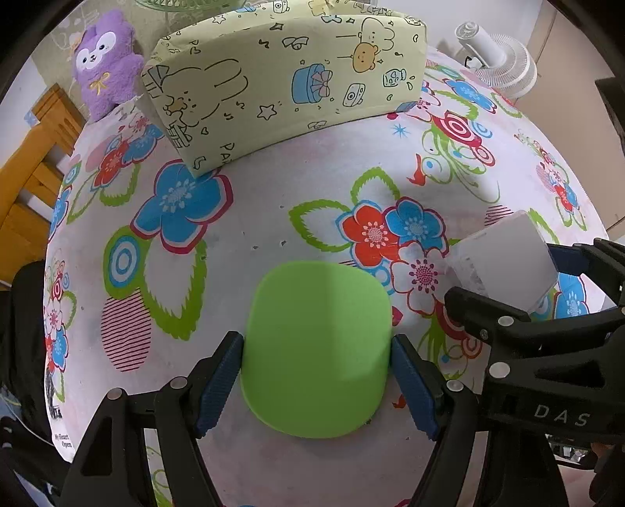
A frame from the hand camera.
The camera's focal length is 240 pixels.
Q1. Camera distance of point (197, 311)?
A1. approx. 12.6 cm

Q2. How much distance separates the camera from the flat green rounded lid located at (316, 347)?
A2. approx. 11.0 cm

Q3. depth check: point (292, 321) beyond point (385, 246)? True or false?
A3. false

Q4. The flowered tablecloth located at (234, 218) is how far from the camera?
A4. approx. 14.4 cm

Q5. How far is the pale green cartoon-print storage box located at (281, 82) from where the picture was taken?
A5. approx. 11.1 cm

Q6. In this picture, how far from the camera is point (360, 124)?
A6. approx. 17.0 cm

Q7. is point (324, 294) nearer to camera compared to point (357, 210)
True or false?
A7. true

